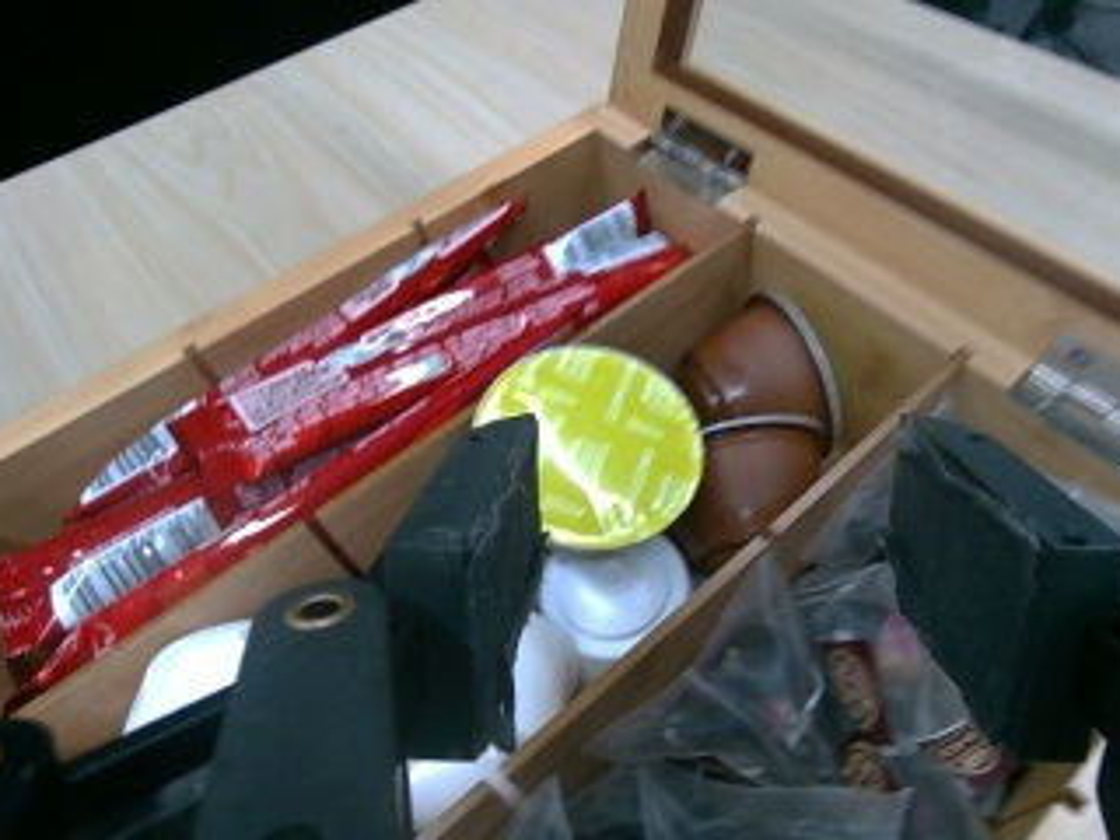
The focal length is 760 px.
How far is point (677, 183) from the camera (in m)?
0.23
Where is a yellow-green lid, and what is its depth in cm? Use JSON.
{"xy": [617, 421], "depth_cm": 17.8}
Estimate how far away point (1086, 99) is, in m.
0.37
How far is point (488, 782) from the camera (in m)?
0.13
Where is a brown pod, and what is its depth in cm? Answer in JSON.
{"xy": [761, 456], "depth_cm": 19.1}
